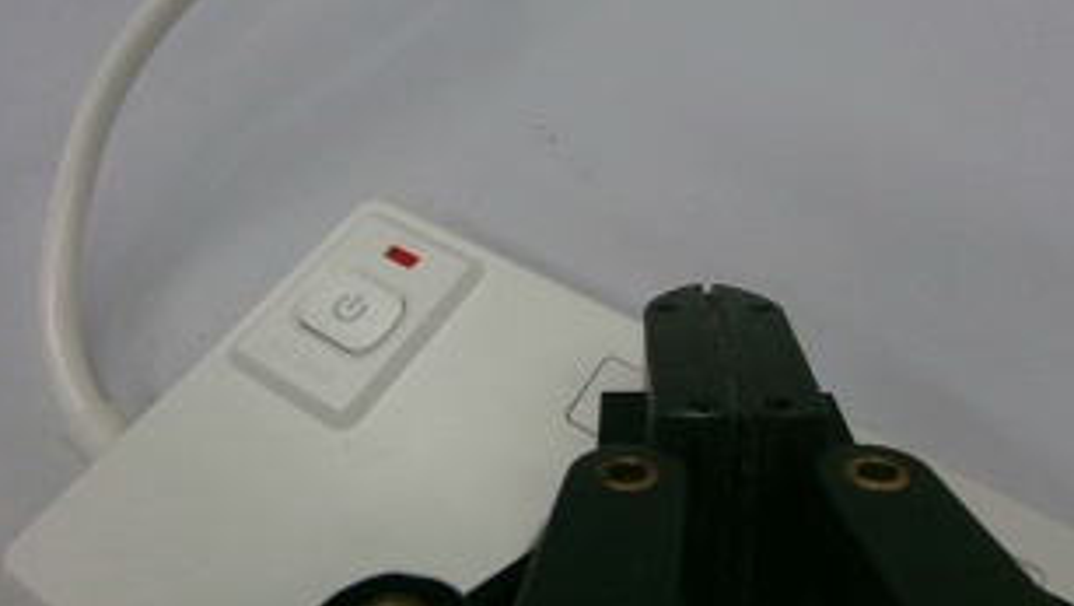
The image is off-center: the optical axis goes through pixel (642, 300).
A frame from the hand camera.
What is the camera-relative position of the power button, in meters, with the axes x right, y up, z backward? -> (-0.051, -0.002, -0.133)
x, y, z in meters of the power strip relative to the camera (x right, y up, z backward)? -> (-0.045, -0.024, -0.120)
